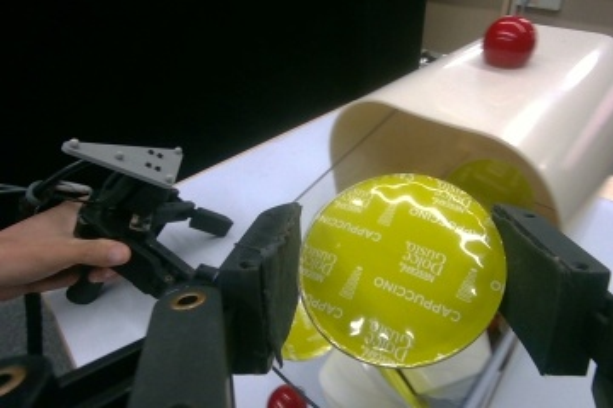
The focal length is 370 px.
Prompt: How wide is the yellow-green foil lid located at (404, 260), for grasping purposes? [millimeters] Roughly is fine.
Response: It's about 49 mm across.

